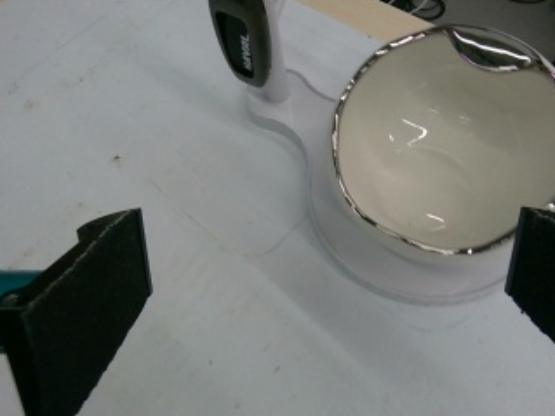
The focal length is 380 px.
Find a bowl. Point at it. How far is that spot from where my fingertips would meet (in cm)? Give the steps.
Where the fingertips would meet: pixel (316, 228), depth ≈ 11.2 cm
Bowl: pixel (456, 136), depth ≈ 25.9 cm
Ahead = object depth - fingertip depth = 25.9 - 11.2 = 14.7 cm
Right of the fingertips ≈ 10.8 cm
Down from the fingertips ≈ -5.5 cm
Total distance = √(ahead² + right² + down²) = √(14.7² + 10.8² + (-5.5)²) = 19.1 cm
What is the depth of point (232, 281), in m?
0.273
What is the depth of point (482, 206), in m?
0.252
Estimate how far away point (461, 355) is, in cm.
23.8
